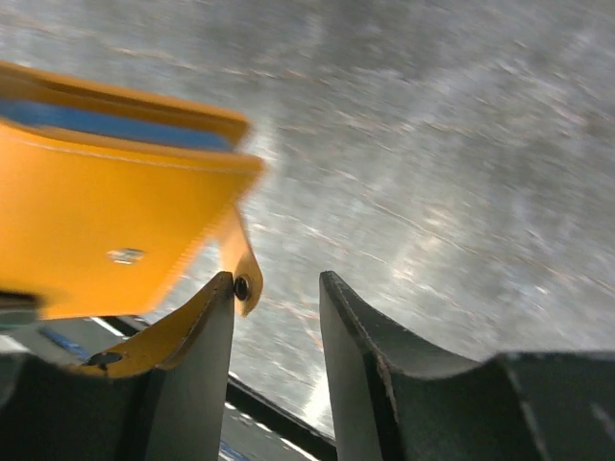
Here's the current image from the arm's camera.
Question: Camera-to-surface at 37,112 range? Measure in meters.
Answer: 0.085 m.

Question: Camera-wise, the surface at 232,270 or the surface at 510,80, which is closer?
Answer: The surface at 232,270.

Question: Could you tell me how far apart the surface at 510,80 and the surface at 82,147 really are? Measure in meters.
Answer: 0.165 m.

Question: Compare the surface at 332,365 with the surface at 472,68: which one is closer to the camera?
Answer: The surface at 332,365.

